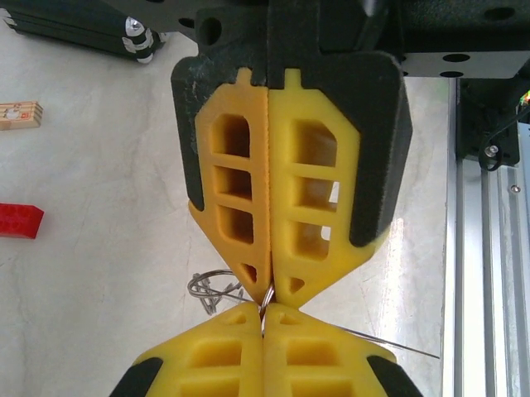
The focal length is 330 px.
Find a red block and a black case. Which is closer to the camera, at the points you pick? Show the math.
Red block: at (21, 219), depth ≈ 33.0 cm
Black case: at (89, 24), depth ≈ 38.9 cm
Depths: 33.0 < 38.9
Closer: red block
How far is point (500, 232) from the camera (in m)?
0.35
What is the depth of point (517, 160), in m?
0.38
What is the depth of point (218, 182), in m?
0.08
